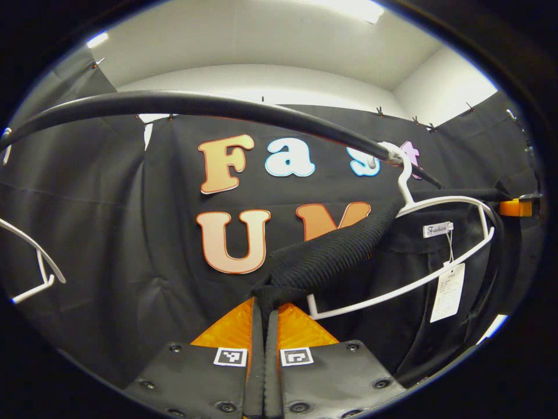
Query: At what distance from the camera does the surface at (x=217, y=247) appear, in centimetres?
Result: It's about 73.6 centimetres away.
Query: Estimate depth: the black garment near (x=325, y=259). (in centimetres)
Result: 13.4 centimetres, roughly.
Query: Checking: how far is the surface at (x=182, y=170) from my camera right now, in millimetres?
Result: 828 millimetres from the camera.
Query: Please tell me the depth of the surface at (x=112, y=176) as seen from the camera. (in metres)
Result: The depth is 0.543 metres.
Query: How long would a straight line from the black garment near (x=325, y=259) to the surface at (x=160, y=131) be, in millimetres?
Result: Somewhere around 1207 millimetres.
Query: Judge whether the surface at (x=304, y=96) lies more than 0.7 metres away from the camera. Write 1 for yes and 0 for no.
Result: 1
